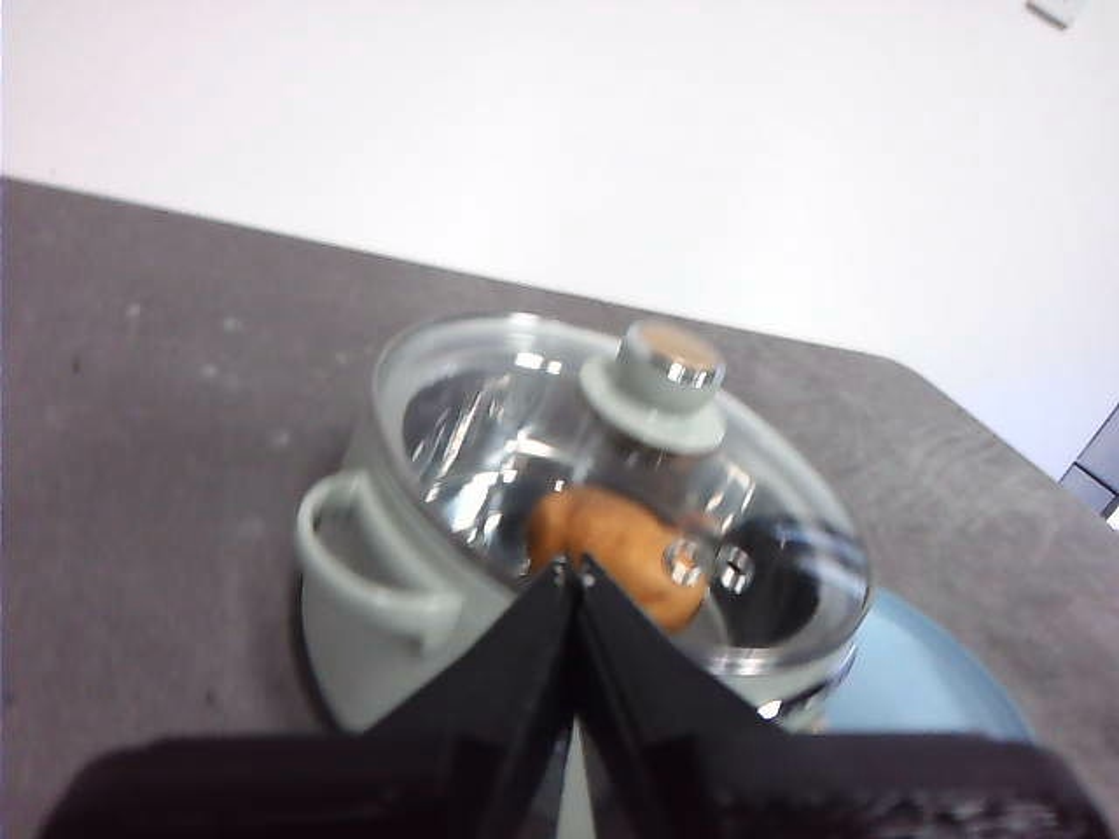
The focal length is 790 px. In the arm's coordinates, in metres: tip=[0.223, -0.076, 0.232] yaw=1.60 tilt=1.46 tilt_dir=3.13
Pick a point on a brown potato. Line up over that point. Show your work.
Brown potato: pixel (581, 520)
Spot straight below the gripper: below the image
Offset right in the image ≈ 0.050 m
Offset up in the image ≈ 0.211 m
Image right, in the arm's axes = (cos(yaw), sin(yaw)) = (cos(1.60), sin(1.60)) = (-0.029, 1.000)
Image up, in the arm's axes = (-sin(yaw), cos(yaw)) = (-1.000, -0.029)
Move = offset right · image right + offset up · image up = 0.050 · (-0.029, 1.000) + 0.211 · (-1.000, -0.029) = (-0.212, 0.044) m
Goal = tip + move = (0.223, -0.076) + (-0.212, 0.044) = (0.011, -0.032) m
Length of the move = √((-0.212)² + 0.044²) = 0.217 m
Lined up before moving (within 0.02 m)? 0.217 ≥ 0.02, so no
